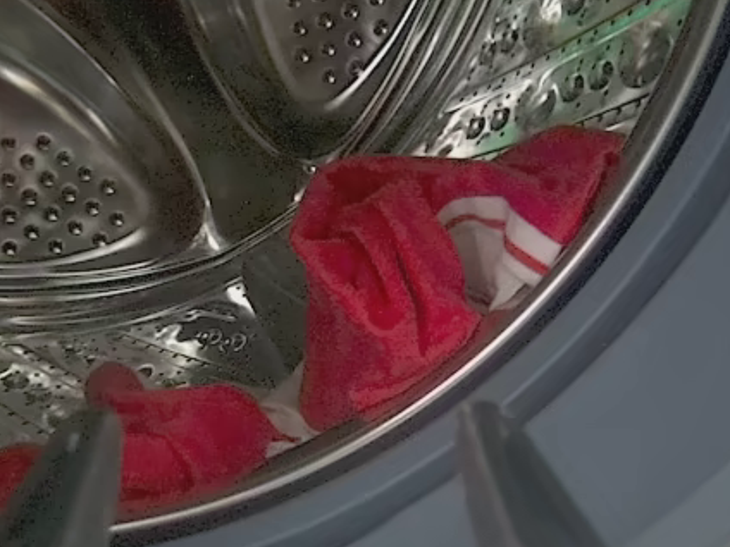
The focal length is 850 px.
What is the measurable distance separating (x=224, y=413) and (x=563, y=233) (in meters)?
0.135

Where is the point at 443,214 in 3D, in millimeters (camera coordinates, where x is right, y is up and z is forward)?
(26, 20, 301)

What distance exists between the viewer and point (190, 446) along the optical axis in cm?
29.7

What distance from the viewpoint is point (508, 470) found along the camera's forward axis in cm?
9.2

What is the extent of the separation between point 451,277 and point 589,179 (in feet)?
0.175

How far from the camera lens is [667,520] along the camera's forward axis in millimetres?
200

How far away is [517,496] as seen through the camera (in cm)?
8.8

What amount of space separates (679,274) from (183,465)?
17.1 cm

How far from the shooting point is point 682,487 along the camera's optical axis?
7.94 inches

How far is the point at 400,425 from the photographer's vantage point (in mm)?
276

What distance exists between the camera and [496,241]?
0.290 m

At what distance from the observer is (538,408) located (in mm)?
254

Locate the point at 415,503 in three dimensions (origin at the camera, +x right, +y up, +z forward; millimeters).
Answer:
(15, -69, 252)

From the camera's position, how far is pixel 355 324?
288mm

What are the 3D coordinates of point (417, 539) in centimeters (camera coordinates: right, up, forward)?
(1.5, -7.6, 23.9)
